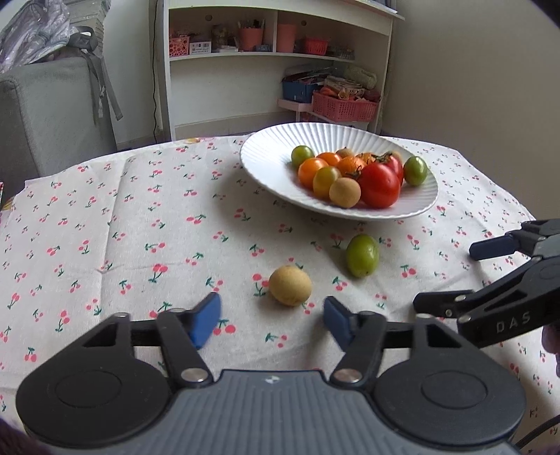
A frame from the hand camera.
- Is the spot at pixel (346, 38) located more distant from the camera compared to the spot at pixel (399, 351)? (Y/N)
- Y
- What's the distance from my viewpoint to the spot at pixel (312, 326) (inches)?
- 6.1 in
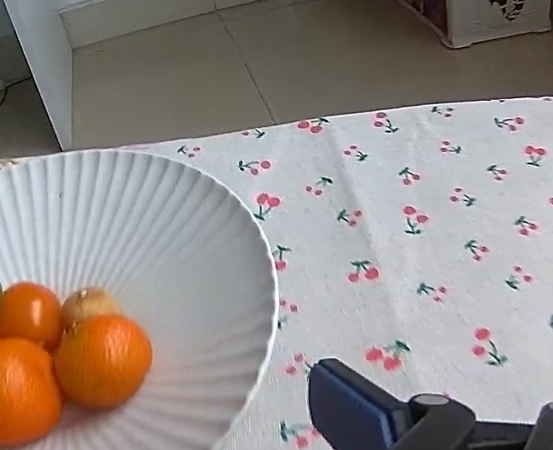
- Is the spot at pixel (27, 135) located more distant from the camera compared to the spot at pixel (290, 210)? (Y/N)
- Y
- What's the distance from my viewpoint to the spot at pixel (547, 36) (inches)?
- 41.2 in
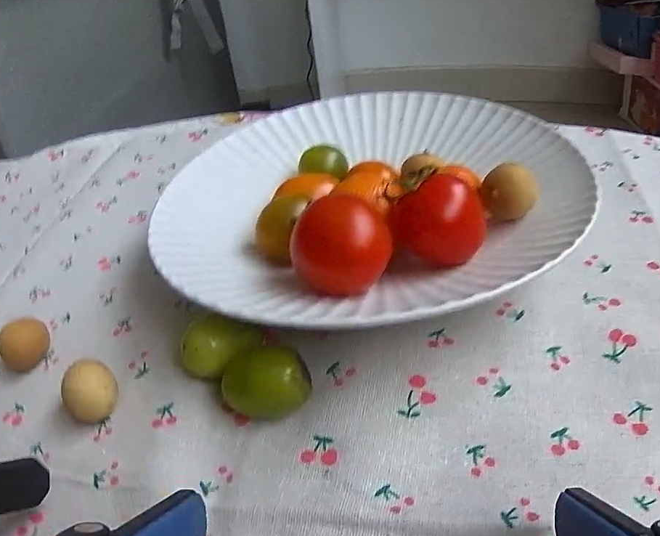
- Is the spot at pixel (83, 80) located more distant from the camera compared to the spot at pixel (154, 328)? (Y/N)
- Y
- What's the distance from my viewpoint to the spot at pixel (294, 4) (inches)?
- 45.1 in
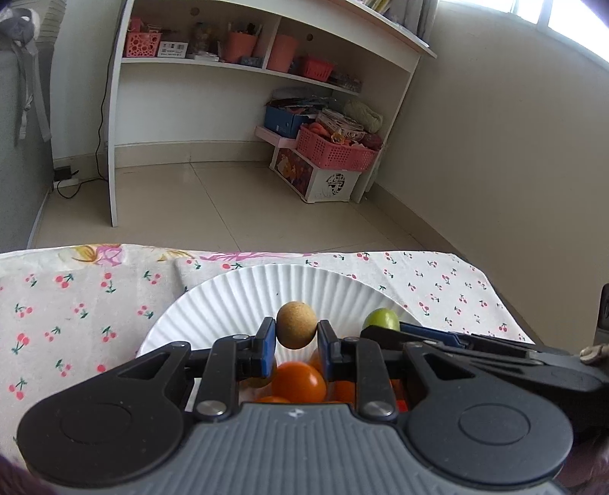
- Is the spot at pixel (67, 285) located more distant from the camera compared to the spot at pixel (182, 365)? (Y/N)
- Y
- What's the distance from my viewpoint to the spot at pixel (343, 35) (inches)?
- 24.5 in
